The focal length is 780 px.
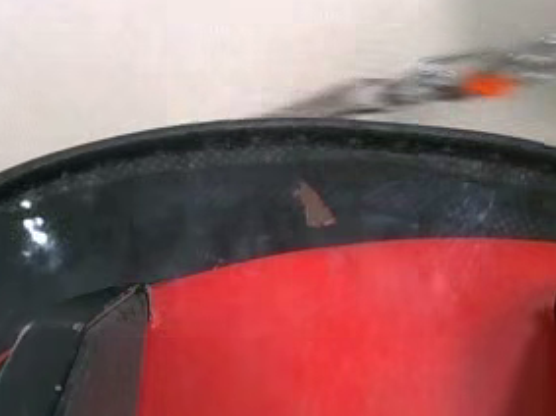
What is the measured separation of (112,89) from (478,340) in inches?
2.92

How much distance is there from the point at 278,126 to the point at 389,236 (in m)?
0.023

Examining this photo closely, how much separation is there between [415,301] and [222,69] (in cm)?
5.5

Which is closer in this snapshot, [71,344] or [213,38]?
[71,344]

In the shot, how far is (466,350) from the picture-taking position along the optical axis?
0.337 feet

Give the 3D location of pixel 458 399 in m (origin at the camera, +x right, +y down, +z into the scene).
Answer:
(0.023, 0.025, 0.099)

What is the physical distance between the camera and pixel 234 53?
0.136 meters

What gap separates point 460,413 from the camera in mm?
98

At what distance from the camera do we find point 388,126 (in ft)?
0.377

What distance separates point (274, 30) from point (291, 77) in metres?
0.011

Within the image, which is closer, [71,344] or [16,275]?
[71,344]

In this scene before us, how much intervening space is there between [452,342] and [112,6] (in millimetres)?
86

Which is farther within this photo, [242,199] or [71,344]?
[242,199]

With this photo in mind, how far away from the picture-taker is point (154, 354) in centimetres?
10.5

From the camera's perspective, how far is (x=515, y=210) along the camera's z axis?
111 mm

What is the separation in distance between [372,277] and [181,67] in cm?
5.3

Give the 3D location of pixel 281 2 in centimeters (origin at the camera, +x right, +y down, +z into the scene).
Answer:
(0.1, -3.7, 14.1)

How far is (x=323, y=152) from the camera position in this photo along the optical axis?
114mm

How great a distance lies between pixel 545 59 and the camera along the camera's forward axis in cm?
13.0

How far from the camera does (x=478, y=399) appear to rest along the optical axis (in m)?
0.099

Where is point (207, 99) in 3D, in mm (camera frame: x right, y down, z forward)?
(-12, -18, 133)
